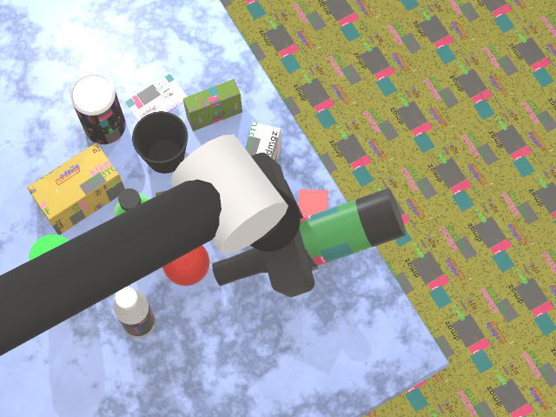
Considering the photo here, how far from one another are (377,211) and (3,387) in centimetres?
68.4

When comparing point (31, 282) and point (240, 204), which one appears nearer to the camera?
point (31, 282)

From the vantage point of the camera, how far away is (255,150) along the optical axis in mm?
1742

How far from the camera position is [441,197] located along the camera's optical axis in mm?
2796

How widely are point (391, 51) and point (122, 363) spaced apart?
1461mm

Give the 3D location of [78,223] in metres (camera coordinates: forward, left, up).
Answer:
(1.783, 0.306, -0.023)

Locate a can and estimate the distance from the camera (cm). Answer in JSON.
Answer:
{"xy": [98, 109], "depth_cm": 171.3}

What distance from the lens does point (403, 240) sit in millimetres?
2762

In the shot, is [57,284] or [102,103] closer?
[57,284]

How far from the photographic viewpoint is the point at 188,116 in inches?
71.24

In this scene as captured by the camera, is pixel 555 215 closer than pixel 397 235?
No

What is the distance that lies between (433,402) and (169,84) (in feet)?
3.72

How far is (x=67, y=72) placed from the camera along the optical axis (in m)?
1.87

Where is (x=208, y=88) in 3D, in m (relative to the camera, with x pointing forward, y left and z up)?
(1.856, 0.110, 0.192)

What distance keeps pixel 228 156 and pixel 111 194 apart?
2.344 feet

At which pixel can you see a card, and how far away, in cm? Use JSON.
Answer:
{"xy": [156, 97], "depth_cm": 185.1}

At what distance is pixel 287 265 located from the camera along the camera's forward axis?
1.23 metres

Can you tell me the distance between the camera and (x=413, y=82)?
9.506 feet

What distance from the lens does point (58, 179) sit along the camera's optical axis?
1727 millimetres
